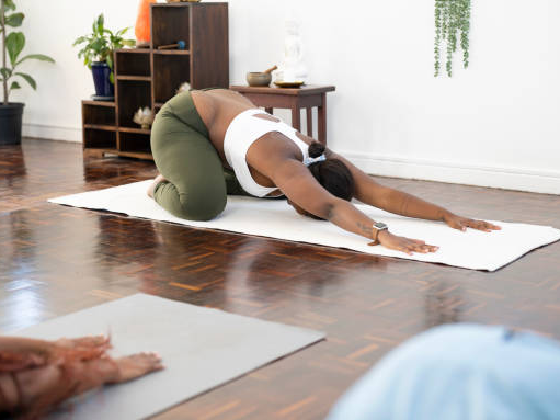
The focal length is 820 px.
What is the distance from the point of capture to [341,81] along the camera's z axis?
5.90 m

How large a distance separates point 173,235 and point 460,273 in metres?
1.40

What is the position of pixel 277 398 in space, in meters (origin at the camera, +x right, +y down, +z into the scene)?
(-0.01, 0.48, 2.08)

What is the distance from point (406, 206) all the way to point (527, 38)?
1653mm

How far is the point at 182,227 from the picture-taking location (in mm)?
4115

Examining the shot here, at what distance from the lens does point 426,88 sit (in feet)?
18.2

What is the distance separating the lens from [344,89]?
590 cm

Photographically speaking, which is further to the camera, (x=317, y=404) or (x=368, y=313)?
(x=368, y=313)

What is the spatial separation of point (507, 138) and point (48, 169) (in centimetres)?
322

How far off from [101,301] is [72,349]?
74cm

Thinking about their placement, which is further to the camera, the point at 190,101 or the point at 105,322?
the point at 190,101

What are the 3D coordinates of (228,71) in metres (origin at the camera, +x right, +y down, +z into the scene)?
(-0.40, -1.07, 6.34)

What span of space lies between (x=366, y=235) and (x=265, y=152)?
723 millimetres

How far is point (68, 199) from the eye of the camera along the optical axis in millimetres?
4793

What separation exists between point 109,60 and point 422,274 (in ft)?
13.6

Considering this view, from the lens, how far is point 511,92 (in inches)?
205

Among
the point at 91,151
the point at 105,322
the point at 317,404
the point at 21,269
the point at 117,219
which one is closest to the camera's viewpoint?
the point at 317,404

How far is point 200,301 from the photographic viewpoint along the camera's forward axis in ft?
9.52

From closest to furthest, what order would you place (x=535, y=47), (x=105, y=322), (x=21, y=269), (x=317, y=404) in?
(x=317, y=404) → (x=105, y=322) → (x=21, y=269) → (x=535, y=47)

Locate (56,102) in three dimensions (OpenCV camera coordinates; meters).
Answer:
(-2.11, -1.01, 7.69)

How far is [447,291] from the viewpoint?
10.1 ft

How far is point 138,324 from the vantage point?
2605 mm
